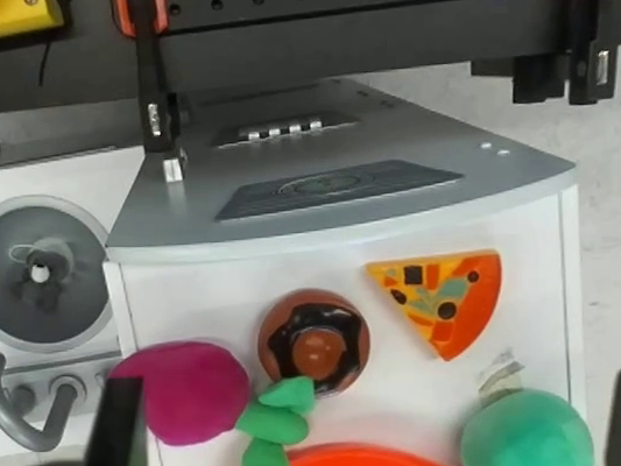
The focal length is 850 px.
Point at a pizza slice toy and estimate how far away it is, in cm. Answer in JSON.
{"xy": [443, 288], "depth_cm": 45.7}
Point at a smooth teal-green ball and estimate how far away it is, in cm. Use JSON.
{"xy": [526, 437], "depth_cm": 44.9}
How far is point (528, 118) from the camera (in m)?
1.26
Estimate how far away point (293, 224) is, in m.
0.43
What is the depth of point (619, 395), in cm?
16.0
